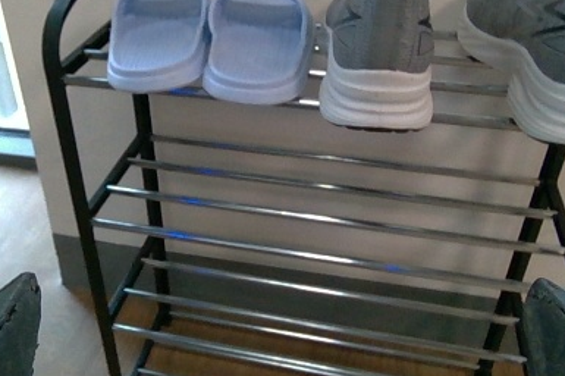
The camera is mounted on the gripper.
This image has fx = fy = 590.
Input: Please estimate how far the grey sneaker @ (379, 46) lies ahead of the gripper tips along its pointing axis. Roughly is fine. Reply in plain English.
Output: Depth-wise, along the approach, the grey sneaker @ (379, 46) lies in front of the fingers by 0.34 m.
Input: Do we move right or left to line up with the grey sneaker @ (379, 46)? Reply in plain English.
Output: In this image, the grey sneaker @ (379, 46) sits on the gripper's right.
